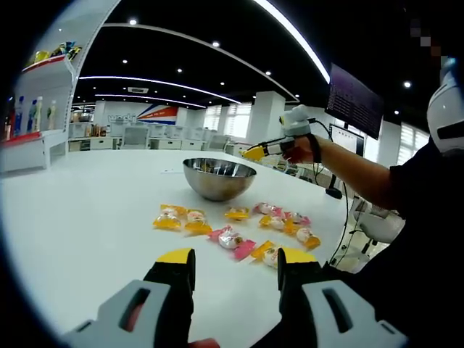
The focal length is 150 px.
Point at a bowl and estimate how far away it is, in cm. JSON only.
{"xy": [218, 180], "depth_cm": 32.3}
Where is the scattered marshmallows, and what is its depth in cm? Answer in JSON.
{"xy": [232, 238], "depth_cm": 23.3}
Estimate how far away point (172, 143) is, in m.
2.36
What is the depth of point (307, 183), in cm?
82.0
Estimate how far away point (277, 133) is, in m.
4.54
